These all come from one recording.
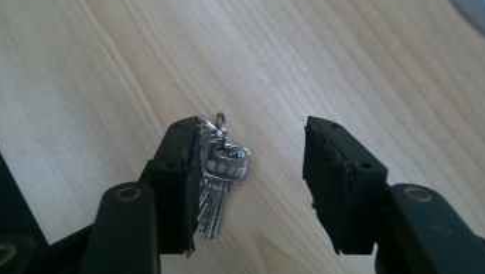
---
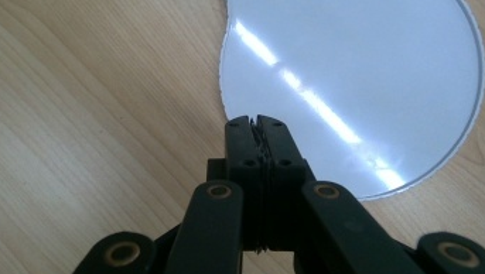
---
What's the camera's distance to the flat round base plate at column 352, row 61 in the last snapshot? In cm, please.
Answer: 20.4 cm.
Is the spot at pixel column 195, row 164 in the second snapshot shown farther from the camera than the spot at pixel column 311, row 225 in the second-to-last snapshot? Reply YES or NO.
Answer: YES.
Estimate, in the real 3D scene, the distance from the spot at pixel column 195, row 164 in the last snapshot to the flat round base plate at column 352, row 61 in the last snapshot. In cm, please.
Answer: 12.8 cm.
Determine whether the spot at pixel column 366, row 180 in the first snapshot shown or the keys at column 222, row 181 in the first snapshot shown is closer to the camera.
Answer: The spot at pixel column 366, row 180 in the first snapshot shown.
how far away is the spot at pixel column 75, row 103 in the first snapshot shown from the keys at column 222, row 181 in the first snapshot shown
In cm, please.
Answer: 9.8 cm.
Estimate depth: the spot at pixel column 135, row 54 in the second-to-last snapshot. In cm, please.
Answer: 17.8 cm.
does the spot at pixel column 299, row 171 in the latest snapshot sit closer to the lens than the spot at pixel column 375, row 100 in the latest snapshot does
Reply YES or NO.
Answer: YES.
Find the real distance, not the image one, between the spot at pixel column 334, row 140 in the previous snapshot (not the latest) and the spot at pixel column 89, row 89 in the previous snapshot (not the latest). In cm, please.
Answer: 14.9 cm.
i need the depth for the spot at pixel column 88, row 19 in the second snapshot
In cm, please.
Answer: 21.6 cm.
